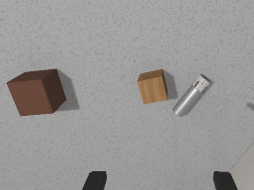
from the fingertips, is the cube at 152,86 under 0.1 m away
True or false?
false
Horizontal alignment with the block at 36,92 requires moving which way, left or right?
left
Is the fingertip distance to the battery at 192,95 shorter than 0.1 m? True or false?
false
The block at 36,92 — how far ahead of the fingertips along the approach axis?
~0.244 m
